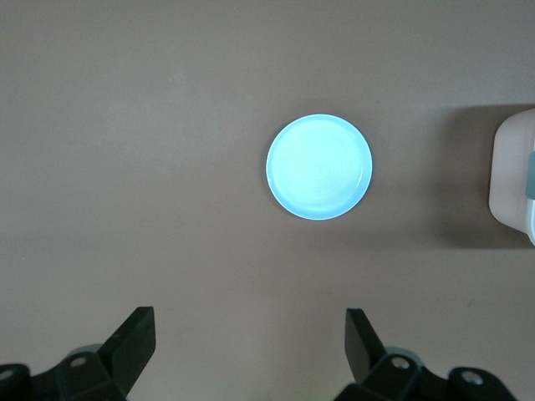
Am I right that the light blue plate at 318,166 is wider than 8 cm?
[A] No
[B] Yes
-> B
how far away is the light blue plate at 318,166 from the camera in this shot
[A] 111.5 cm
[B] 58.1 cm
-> B
